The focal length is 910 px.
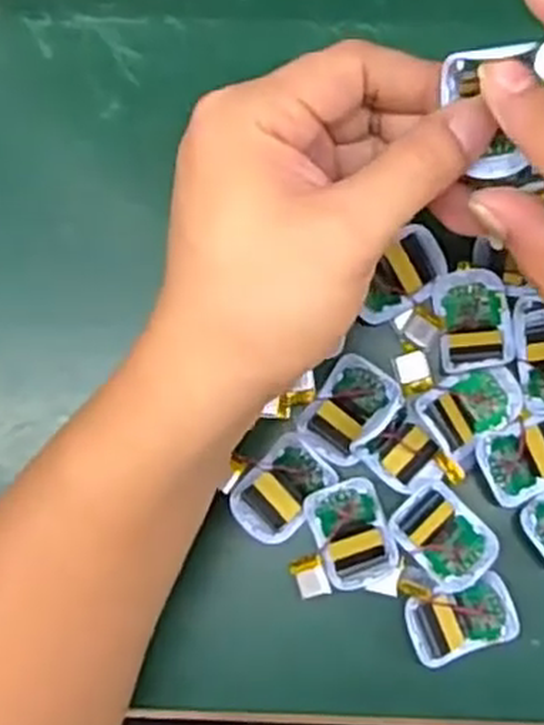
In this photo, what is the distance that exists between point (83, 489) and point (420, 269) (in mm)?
166

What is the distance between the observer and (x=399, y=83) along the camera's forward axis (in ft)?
0.94

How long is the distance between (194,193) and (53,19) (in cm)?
18.5

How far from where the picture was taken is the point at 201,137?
27.8cm

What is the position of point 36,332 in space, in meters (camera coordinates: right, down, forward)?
(-0.099, -0.013, 0.400)

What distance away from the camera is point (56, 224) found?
1.324ft

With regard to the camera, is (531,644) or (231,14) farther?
(231,14)

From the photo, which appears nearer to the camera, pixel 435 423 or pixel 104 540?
pixel 104 540

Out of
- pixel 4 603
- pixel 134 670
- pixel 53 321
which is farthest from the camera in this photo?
pixel 53 321

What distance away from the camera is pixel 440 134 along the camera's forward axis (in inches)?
10.84

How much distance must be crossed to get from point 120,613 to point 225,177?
0.503ft

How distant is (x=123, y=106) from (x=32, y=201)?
2.25 inches

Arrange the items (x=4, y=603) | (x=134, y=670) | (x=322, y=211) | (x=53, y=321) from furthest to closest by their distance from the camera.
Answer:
(x=53, y=321), (x=134, y=670), (x=4, y=603), (x=322, y=211)

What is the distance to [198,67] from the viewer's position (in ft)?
1.32

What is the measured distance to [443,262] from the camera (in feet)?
1.22

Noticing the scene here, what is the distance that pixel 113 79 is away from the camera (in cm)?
40.9

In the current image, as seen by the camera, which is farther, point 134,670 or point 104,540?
point 134,670

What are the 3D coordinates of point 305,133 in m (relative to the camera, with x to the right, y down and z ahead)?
(0.011, -0.070, 0.280)

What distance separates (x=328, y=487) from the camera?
36.7 cm

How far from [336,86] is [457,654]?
0.22 m

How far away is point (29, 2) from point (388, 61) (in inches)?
8.10

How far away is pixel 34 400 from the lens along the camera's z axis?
0.40m

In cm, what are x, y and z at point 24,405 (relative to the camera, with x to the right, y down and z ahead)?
(-10.3, 1.8, 39.6)
